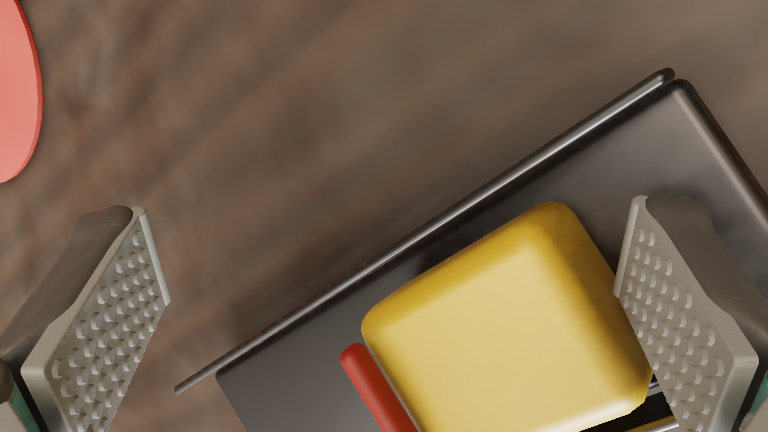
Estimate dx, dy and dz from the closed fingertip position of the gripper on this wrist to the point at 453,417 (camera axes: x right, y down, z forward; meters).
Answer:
(0.015, 0.039, 0.011)

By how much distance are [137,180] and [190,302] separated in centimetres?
5.1

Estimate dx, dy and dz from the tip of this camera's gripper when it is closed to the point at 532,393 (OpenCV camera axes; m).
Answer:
(0.030, 0.031, 0.000)

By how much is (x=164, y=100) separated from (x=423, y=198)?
105 millimetres

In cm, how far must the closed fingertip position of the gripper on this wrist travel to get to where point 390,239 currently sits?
6.1

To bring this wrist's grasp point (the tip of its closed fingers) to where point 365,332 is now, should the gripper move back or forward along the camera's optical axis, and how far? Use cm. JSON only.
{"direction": "forward", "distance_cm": 1.9}

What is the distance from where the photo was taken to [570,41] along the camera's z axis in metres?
0.157

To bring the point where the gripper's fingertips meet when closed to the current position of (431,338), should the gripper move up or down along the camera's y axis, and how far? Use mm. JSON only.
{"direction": "down", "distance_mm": 21}

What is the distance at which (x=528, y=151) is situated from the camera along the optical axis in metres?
0.169

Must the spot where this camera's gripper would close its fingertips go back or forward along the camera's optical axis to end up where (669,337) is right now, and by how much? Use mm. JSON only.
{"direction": "back", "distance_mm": 23}

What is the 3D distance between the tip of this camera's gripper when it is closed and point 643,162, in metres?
0.059

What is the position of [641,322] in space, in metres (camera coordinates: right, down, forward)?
(0.050, 0.021, 0.126)

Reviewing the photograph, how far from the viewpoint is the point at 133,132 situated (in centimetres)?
24.1

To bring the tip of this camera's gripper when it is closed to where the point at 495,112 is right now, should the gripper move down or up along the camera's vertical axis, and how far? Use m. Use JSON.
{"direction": "up", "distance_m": 0.034}

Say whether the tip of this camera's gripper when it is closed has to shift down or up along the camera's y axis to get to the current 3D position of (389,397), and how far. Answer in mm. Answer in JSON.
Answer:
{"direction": "down", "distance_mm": 36}

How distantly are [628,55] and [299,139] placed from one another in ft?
0.328

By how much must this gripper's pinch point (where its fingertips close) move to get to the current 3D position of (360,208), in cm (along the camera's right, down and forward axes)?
(-0.8, -0.9, 6.3)

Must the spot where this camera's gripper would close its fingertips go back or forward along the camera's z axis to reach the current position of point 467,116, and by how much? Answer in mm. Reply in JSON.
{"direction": "forward", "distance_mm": 39}

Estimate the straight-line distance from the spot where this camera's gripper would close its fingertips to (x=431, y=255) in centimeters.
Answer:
4.1

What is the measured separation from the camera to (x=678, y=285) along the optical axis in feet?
0.357
